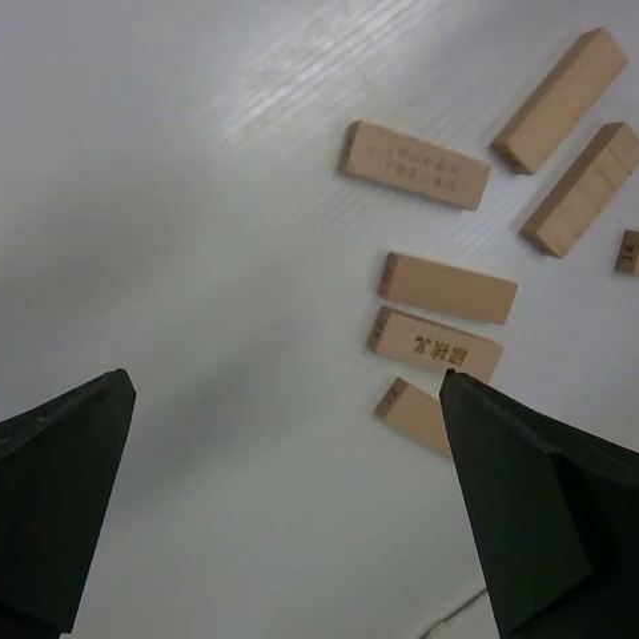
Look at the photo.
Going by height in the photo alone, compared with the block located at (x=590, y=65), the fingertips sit lower.
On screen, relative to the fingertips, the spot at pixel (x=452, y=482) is lower.
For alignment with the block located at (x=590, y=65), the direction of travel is right.
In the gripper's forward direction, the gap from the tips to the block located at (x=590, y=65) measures 7 in.
